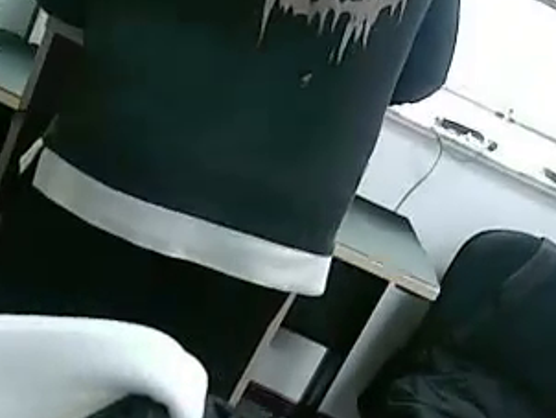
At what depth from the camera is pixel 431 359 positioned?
2173 millimetres

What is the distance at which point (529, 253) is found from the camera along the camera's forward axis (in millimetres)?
2126

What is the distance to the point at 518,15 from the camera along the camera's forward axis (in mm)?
2232

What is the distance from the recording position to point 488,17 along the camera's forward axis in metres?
2.240

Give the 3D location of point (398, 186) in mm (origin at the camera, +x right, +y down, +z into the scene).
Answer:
(329, -58, 2320)

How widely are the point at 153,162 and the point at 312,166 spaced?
0.159 metres

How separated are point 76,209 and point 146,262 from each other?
91 millimetres

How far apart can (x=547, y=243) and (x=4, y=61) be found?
1400mm

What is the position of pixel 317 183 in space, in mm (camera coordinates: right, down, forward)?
(40, -26, 858)

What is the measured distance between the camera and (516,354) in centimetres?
212.1

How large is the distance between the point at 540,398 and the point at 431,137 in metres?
0.733

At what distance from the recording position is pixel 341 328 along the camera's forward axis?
7.367 ft

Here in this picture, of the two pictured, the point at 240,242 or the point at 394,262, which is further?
the point at 394,262

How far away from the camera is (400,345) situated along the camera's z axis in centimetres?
231.7

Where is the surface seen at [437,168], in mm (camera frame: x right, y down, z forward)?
(427, -106, 2292)

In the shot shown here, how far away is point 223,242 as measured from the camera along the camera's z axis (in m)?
0.850

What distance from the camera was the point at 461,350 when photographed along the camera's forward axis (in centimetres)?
214.4

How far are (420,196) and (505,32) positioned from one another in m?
0.464

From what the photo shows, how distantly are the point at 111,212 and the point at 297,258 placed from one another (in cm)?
19.9
